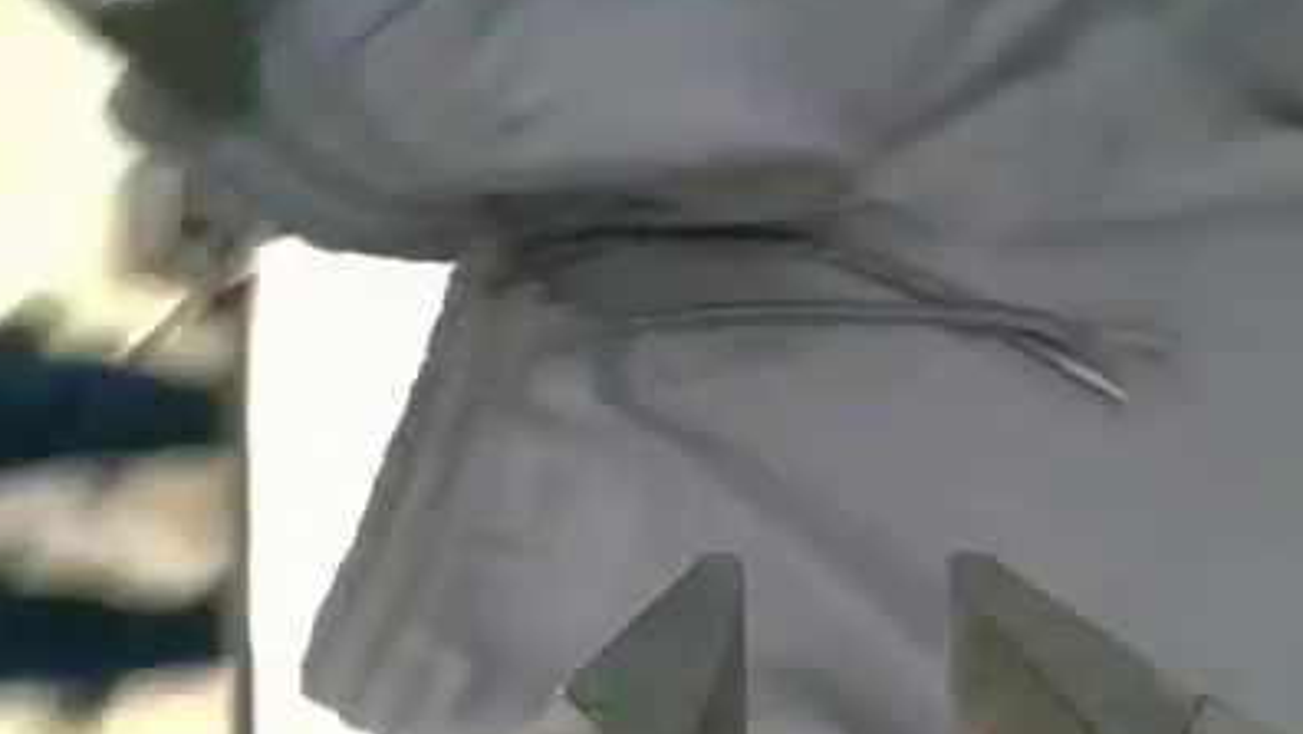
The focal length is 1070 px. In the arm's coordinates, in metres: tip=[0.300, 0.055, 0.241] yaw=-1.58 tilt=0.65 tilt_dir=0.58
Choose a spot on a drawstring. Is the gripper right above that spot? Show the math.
Drawstring: pixel (834, 314)
Where the gripper would land: (1066, 606)
Gap right in the picture: about -0.068 m
Gap up in the picture: about 0.092 m
Picture right, in the arm's axes = (cos(yaw), sin(yaw)) = (cos(-1.58), sin(-1.58)) = (-0.009, -1.000)
Picture up, in the arm's axes = (-sin(yaw), cos(yaw)) = (1.000, -0.009)
Move = gap right * picture right + gap up * picture up = -0.068 * (-0.009, -1.000) + 0.092 * (1.000, -0.009) = (0.093, 0.067) m
New position = tip + move = (0.300, 0.055) + (0.093, 0.067) = (0.393, 0.122) m
Length of the move = sqrt(0.093^2 + 0.067^2) = 0.115 m
Lined up (within 0.02 m)? 0.115 >= 0.02, so no
